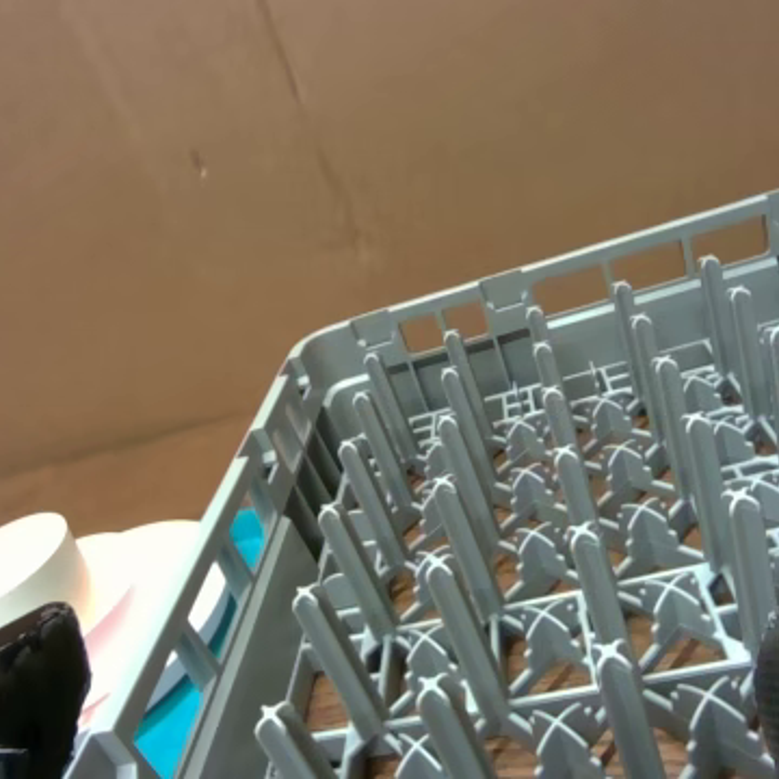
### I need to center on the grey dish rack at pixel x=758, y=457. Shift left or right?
right

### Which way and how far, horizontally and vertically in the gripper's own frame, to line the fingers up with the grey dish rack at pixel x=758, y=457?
0.173 m right and 0.111 m down

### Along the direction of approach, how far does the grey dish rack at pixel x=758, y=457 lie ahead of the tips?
0.241 m

